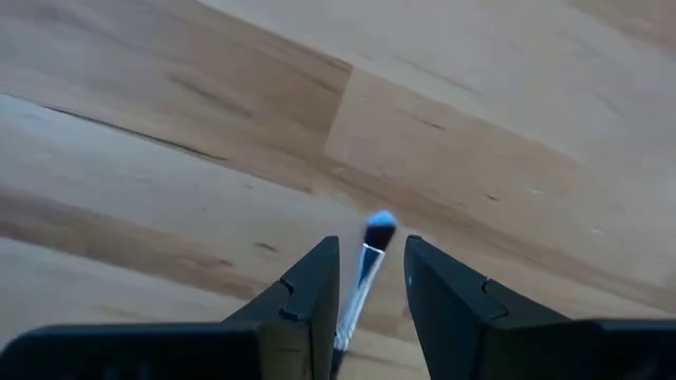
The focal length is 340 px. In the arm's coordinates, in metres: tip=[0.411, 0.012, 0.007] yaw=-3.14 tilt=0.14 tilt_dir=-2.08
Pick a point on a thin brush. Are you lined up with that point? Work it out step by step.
Thin brush: pixel (364, 269)
Going straight down, the gripper lands at: (371, 231)
Offset right in the picture ≈ -0.003 m
Offset up in the picture ≈ -0.015 m
Picture right, in the arm's axes = (cos(yaw), sin(yaw)) = (cos(-3.14), sin(-3.14)) = (-1.000, -0.002)
Picture up, in the arm's axes = (-sin(yaw), cos(yaw)) = (0.002, -1.000)
Move = offset right × picture right + offset up × picture up = -0.003 × (-1.000, -0.002) + (-0.015) × (0.002, -1.000) = (0.003, 0.015) m
New position = tip + move = (0.411, 0.012) + (0.003, 0.015) = (0.414, 0.027) m
Length of the move = √(0.003² + 0.015²) = 0.015 m
Lined up (within 0.02 m)? 0.015 < 0.02, so yes
